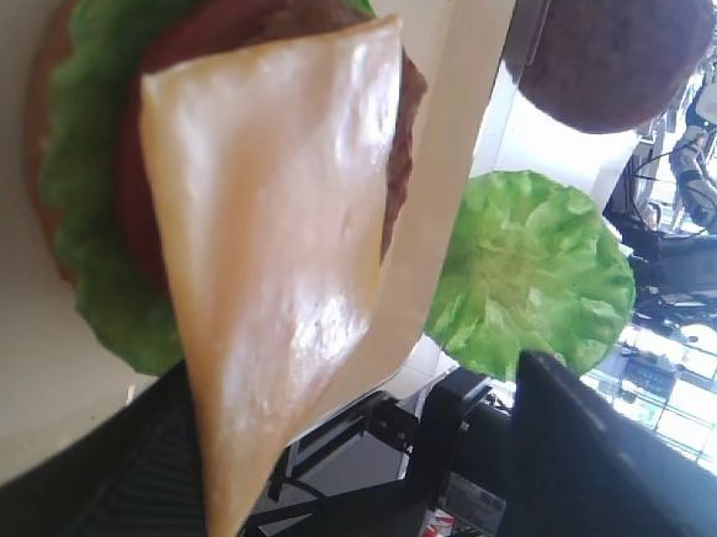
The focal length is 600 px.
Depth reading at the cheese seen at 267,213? 103 mm
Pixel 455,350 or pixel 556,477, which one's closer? Pixel 556,477
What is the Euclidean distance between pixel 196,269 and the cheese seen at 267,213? 18 mm
